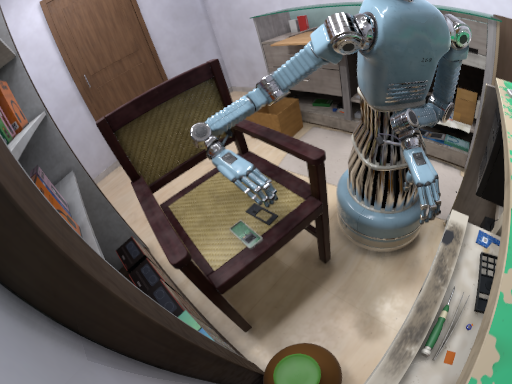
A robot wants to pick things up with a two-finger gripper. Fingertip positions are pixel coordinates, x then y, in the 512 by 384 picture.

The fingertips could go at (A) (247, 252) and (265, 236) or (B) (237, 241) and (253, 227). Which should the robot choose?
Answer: B

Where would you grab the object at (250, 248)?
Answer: [[236, 241], [254, 227]]

